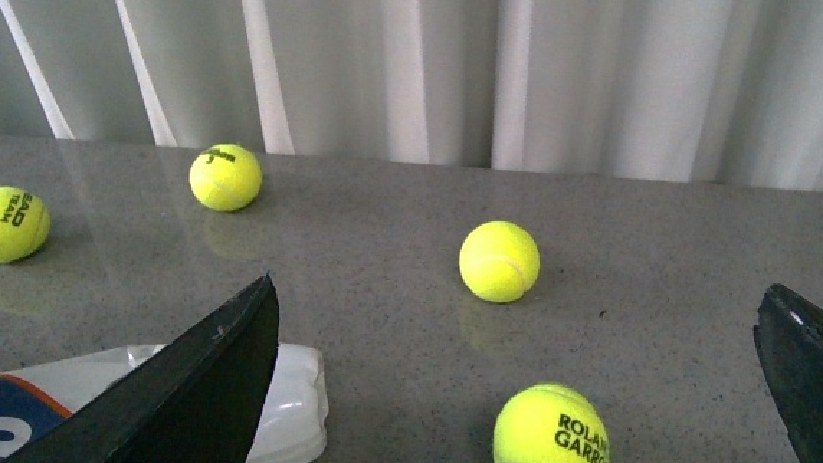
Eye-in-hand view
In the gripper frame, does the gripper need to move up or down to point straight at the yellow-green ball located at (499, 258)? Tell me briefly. Go down.
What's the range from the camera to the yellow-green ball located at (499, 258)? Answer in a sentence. From the lens, the yellow-green ball located at (499, 258) is about 45.2 centimeters away.
